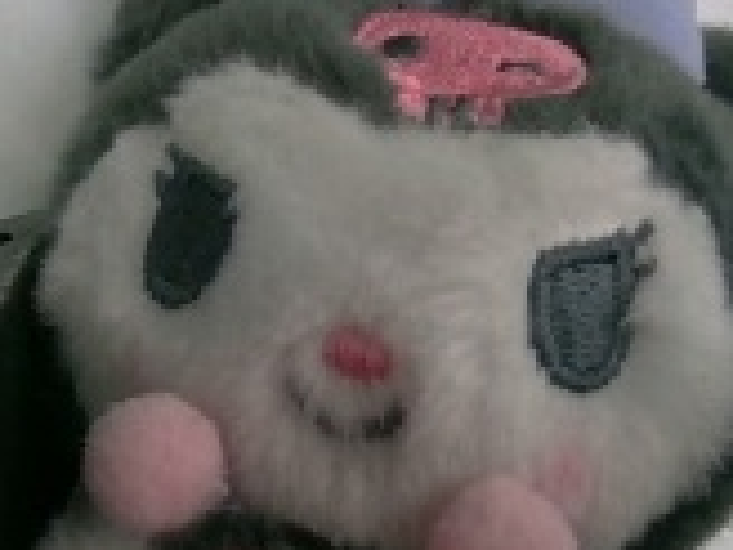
### Distance of the surface at column 2, row 292 from camera < 60 millimeters? True or false?
False.

### Distance of the surface at column 587, row 328 from camera < 38 millimeters? True or false?
False.

### Distance of the surface at column 207, row 301 from camera < 40 millimeters? True or false?
False.

### Distance of the surface at column 324, row 190 from camera < 40 millimeters? True or false?
False.

### Distance of the surface at column 221, row 507 from camera < 100 millimeters? True or false?
True.

